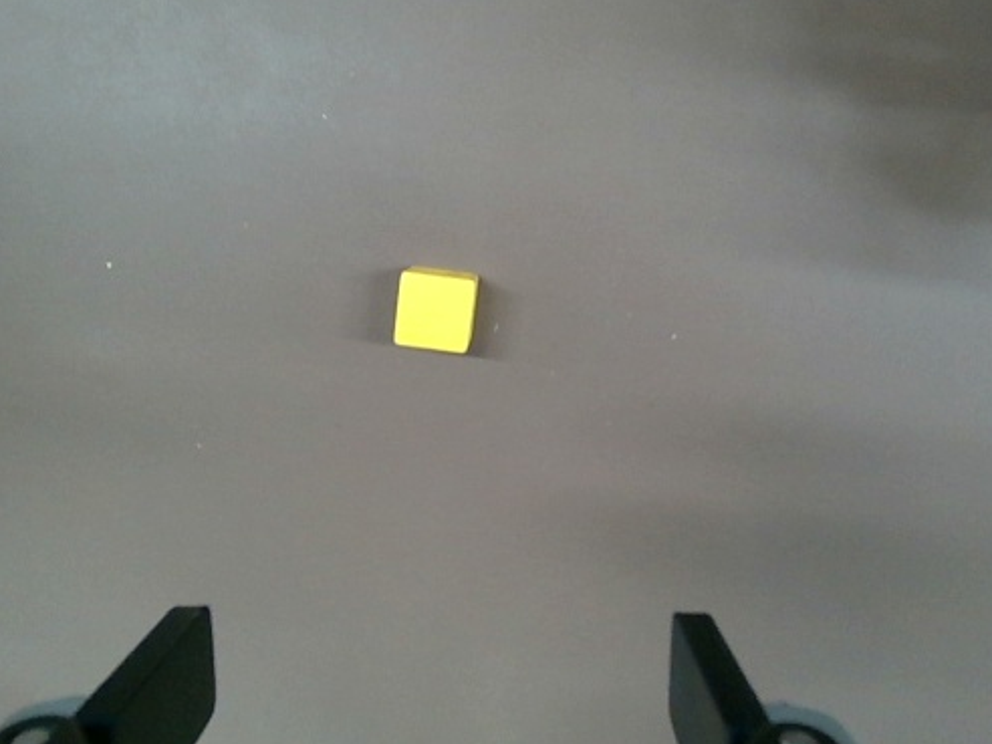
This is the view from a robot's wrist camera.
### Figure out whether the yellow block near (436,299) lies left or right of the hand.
Left.

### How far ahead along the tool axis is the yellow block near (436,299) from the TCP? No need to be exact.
0.37 m.

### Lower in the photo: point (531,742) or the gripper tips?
Point (531,742).

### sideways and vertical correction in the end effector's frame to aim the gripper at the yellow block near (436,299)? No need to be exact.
0.03 m to the left; 0.05 m up.

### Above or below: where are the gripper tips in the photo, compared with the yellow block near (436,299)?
Below.

